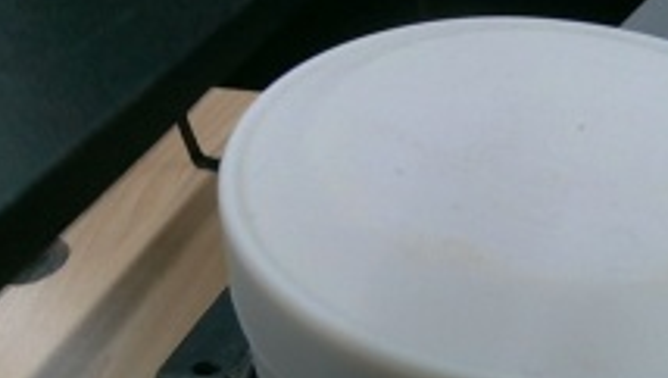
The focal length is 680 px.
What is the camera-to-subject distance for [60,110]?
0.183 meters

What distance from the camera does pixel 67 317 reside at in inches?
17.79

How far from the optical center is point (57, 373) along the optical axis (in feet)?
1.360

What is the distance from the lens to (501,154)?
0.068 meters

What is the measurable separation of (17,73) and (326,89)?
0.150 m

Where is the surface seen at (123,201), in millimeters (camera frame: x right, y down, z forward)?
(-159, 11, 551)

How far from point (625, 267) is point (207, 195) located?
507mm

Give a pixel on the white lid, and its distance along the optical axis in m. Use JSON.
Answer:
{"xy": [557, 242], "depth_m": 0.058}

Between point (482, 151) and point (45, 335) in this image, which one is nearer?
point (482, 151)

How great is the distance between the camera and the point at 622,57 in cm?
8.1

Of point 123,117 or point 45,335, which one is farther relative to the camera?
point 45,335

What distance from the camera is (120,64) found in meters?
0.201

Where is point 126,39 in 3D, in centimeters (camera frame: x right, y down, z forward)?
(-6.0, -4.3, 21.4)

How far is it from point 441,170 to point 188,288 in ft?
1.359

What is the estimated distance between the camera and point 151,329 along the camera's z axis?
435 millimetres

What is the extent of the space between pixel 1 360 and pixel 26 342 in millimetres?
17

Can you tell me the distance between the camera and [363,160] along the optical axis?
0.226 ft

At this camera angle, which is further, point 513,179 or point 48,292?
point 48,292
